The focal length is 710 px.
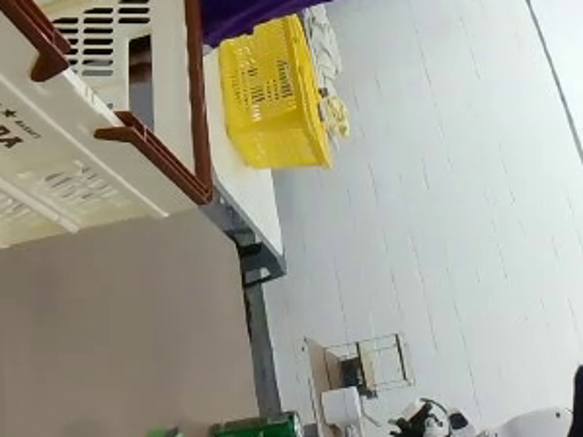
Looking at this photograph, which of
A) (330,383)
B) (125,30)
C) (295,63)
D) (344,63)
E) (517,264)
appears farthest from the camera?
(344,63)

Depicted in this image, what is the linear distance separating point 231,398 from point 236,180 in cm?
56.5

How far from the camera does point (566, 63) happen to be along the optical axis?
168.72 inches

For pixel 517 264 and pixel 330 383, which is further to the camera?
pixel 517 264

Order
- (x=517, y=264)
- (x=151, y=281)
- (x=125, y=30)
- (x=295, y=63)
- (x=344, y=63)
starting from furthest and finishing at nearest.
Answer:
(x=344, y=63) → (x=517, y=264) → (x=295, y=63) → (x=151, y=281) → (x=125, y=30)

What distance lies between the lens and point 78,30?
638 mm

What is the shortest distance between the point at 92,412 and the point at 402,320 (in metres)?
3.723

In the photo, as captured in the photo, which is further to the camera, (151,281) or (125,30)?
(151,281)

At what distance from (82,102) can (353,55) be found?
4590 millimetres

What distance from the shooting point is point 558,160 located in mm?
4155

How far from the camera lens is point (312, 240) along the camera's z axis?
4607 mm

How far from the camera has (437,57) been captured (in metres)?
4.592

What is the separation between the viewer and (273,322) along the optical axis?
4.595m

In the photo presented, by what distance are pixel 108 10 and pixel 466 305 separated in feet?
12.459

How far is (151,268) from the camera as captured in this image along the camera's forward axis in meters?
0.938

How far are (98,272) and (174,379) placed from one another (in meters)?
0.228

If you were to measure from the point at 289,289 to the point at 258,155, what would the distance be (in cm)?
301.7

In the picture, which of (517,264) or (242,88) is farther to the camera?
(517,264)

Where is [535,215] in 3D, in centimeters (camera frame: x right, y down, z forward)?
(148.2, -1.7, 413.4)

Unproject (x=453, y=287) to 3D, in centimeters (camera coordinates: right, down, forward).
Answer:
(98.1, 42.3, 421.0)

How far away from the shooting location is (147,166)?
471mm

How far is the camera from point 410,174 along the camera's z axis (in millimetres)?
4465

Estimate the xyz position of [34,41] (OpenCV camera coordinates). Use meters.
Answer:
(-0.128, -0.086, 0.326)
